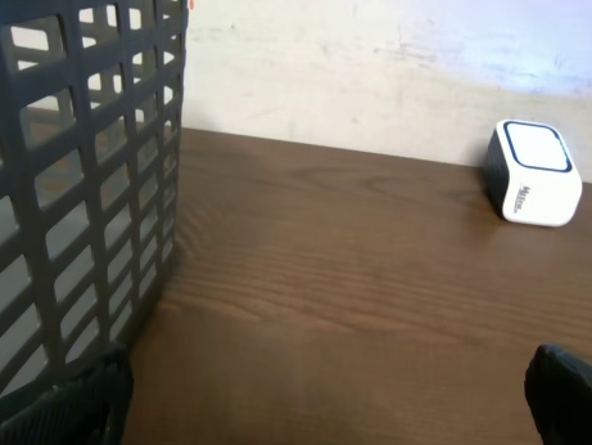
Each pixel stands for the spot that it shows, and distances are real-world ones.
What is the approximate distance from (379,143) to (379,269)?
0.877 ft

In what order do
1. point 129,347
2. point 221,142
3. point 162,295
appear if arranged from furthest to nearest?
point 221,142, point 162,295, point 129,347

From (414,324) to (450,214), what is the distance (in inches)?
7.56

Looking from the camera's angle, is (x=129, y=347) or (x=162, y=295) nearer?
(x=129, y=347)

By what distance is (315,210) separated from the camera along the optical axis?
461mm

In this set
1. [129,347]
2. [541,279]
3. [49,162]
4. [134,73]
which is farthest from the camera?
[541,279]

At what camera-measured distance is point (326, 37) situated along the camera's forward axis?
20.95 inches

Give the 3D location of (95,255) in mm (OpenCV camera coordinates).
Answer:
(-95, 16, 205)

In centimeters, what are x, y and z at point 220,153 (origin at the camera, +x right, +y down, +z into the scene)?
(-9.9, -9.1, 55.9)

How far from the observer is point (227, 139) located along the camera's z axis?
0.597 meters

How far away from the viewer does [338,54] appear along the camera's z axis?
0.541 metres

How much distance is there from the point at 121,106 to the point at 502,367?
30.3 centimetres

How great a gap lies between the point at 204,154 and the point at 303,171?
131 millimetres

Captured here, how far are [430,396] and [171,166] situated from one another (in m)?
0.236

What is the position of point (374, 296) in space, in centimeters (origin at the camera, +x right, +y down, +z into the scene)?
(6.8, 6.3, 35.4)

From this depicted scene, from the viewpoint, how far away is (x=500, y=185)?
0.475 m

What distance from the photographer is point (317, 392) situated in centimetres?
27.5

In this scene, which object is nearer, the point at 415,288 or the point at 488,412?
the point at 488,412

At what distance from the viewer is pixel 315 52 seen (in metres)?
0.544

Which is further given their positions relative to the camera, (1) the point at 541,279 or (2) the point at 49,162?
(1) the point at 541,279

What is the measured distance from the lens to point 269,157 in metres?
0.560

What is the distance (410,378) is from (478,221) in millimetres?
248

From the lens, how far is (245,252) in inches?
15.35
